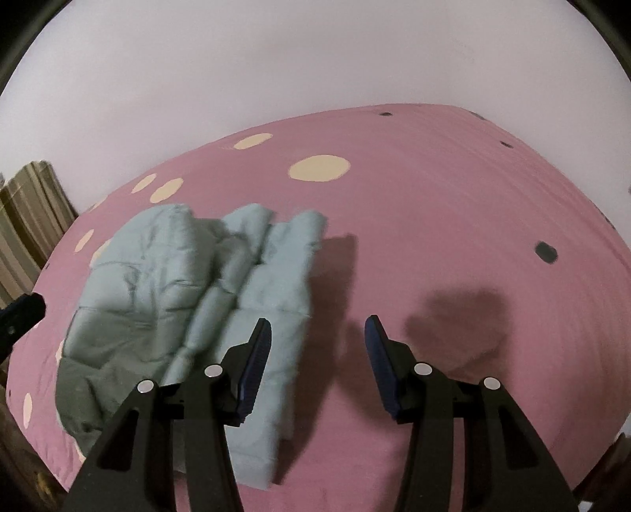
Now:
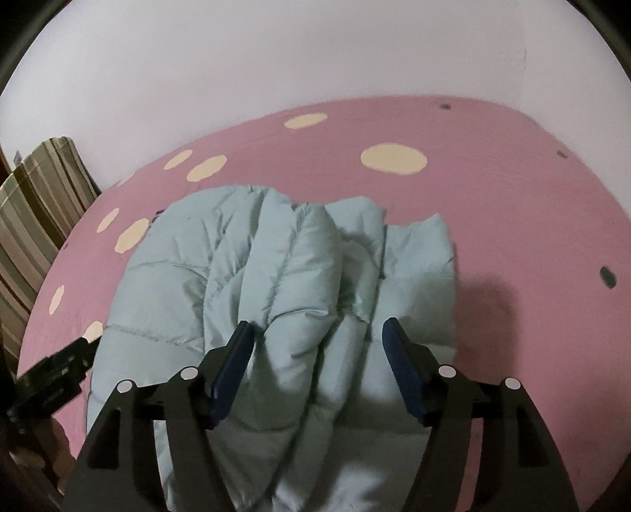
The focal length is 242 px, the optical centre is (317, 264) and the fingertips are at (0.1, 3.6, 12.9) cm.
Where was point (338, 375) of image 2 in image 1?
[196, 326]
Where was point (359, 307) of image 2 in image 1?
[226, 282]
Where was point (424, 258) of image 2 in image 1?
[289, 245]
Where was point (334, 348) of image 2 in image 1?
[200, 309]
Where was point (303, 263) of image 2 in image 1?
[175, 250]
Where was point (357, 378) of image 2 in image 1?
[220, 332]
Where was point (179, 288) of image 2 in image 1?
[121, 279]
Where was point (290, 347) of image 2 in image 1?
[165, 305]
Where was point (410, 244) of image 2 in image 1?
[286, 236]
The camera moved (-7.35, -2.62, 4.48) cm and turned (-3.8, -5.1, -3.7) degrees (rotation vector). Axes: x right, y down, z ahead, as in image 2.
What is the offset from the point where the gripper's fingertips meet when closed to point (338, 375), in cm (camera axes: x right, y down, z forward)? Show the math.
In image 1: (196, 326)
Lens distortion: too large to triangulate
Estimated depth ≈ 11.0 cm
Right of the camera ≈ 1.0 cm
Down from the camera ≈ 5.5 cm
Offset = (right, down, depth) − fingertips = (1.0, 5.5, 11.0) − (0.1, 3.6, 12.9) = (0.9, 1.9, -1.9) cm
Between the fingers? maybe
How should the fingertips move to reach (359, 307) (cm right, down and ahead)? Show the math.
In image 1: (226, 282)
Lens distortion: small
Corrected for the turn = (226, 282) rotated by (3.8, 5.1, 3.7) degrees = (250, 261)
Disparity in x = 250 − 359 = -109 px
Pixels from centre = 250 − 317 = -67 px
Depth = (focal length × move right − pixels from centre × move ahead) ÷ disparity = (242 × (-7.35) − (-67) × 4.48) ÷ (-109) = (-1778.7 − (-300.16)) ÷ (-109) = -1478.54 ÷ (-109) = 13.6 cm
Right of the camera = (x − centre x) × depth ÷ focal length = (359 − 317) × 13.6 ÷ 242 = 2.4 cm
Down from the camera = (y − centre y) × depth ÷ focal length = (307 − 264) × 13.6 ÷ 242 = 2.4 cm
Offset = (right, down, depth) − fingertips = (2.4, 2.4, 13.6) − (0.1, 3.6, 12.9) = (2.3, -1.2, 0.7) cm
Between the fingers? maybe
